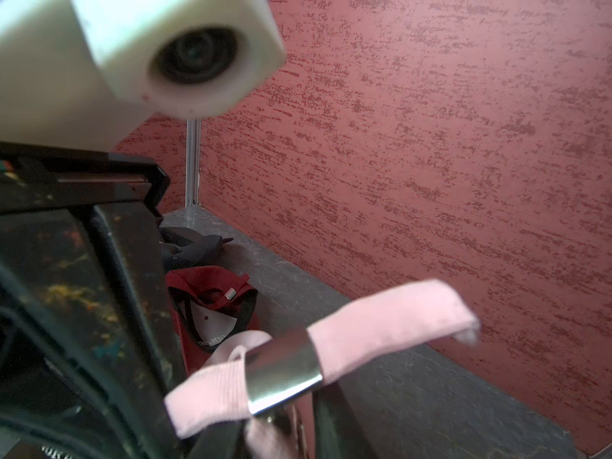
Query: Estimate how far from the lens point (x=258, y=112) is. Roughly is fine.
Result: 72 cm
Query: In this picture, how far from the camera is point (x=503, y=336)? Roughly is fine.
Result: 56 cm
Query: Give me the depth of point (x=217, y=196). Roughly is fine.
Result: 91 cm
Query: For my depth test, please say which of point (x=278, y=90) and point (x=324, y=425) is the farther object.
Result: point (x=278, y=90)
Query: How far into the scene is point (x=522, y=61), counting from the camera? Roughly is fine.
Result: 43 cm
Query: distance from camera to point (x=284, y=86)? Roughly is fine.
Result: 65 cm
